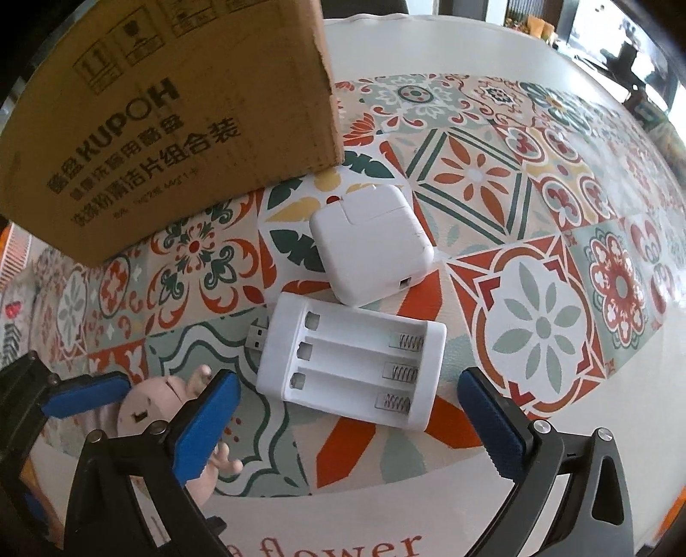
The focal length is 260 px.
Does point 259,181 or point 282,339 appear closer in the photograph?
point 282,339

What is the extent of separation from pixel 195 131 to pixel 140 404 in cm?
12.8

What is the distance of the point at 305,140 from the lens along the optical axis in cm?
11.7

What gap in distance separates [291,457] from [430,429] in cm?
6.6

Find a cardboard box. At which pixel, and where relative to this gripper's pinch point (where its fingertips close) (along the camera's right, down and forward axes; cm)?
(163, 129), offset (-8.4, -11.1, -5.0)

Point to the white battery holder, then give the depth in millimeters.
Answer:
(352, 364), 110 millimeters

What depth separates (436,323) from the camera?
0.104m

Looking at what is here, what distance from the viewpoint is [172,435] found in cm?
6.1

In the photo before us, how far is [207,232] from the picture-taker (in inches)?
5.78

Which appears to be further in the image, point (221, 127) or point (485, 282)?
point (485, 282)

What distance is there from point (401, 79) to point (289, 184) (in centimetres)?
15.8

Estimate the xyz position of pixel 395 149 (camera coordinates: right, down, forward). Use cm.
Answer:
(3.1, -9.4, 15.0)

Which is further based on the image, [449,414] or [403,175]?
[403,175]

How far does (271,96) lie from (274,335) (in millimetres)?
104

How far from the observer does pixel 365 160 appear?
0.149m

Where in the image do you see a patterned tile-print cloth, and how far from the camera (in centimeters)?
[536,326], 11.2 centimeters

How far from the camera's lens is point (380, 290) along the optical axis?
0.105 meters

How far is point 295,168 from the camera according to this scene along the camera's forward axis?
0.446ft

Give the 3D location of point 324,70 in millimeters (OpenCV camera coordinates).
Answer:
(-9, -92, 79)

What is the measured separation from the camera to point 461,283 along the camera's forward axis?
122mm
